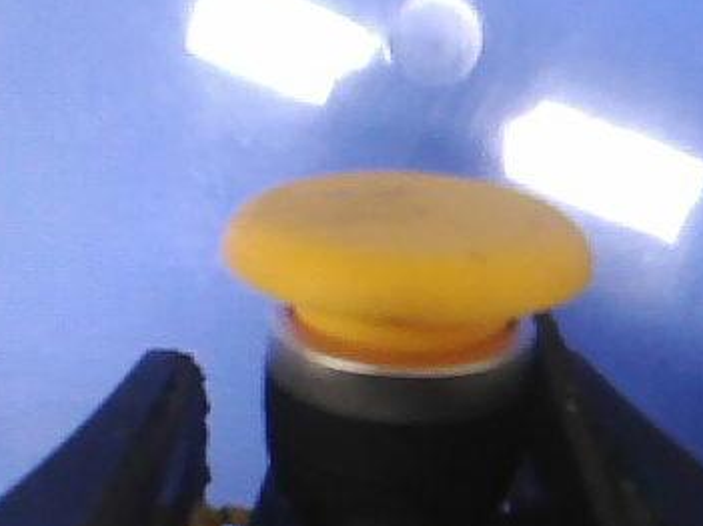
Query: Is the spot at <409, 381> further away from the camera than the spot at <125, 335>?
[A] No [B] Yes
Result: A
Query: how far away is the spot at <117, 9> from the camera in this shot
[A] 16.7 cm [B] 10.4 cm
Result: A
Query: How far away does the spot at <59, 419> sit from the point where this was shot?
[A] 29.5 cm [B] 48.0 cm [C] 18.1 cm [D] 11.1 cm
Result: C
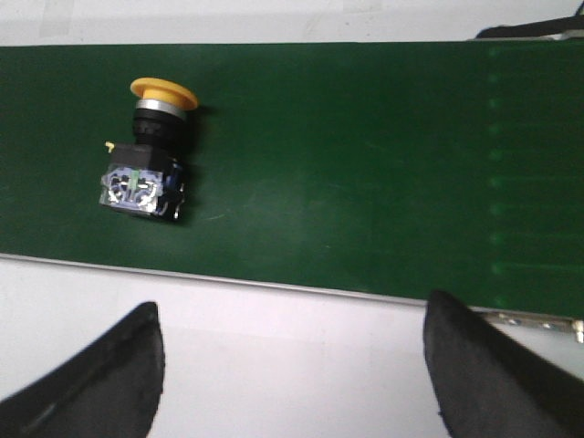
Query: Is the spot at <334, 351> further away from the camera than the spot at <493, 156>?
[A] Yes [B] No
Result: A
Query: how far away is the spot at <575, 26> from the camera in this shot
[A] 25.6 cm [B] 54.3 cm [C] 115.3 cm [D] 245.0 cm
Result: A
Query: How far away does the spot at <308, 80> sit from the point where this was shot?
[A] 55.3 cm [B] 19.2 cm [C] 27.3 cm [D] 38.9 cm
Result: C
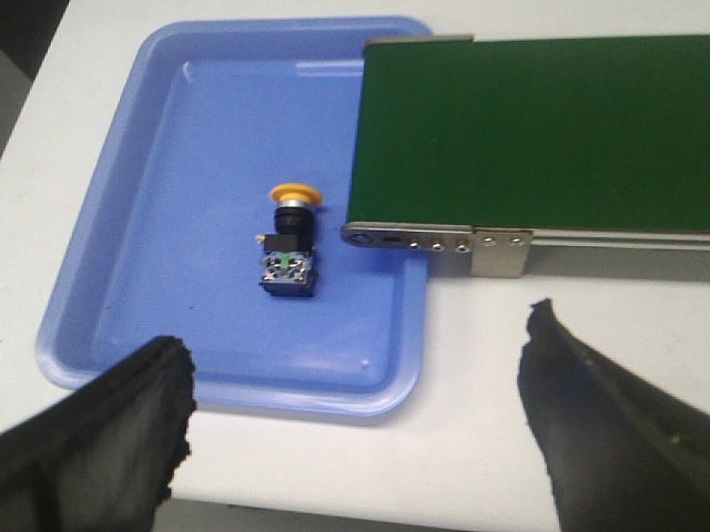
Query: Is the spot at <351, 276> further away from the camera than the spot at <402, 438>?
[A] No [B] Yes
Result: B
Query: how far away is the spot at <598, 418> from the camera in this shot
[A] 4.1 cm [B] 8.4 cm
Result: B
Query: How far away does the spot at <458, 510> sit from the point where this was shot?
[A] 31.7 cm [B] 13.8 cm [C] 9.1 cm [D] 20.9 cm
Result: A
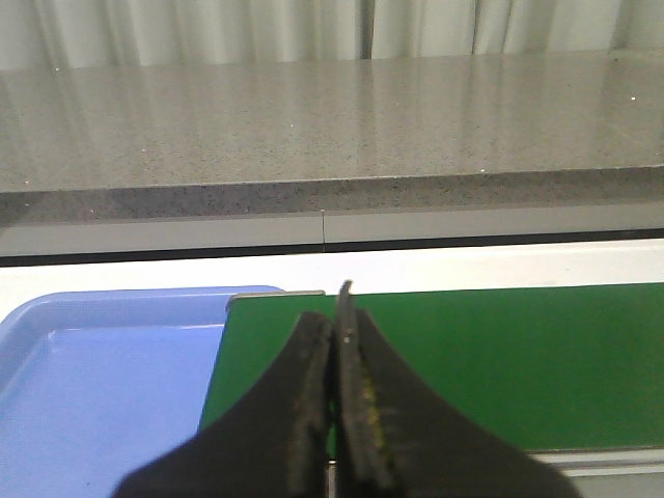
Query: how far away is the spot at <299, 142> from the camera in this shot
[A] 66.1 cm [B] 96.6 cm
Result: A
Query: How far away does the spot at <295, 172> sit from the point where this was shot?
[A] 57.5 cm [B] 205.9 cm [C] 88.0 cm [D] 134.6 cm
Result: A
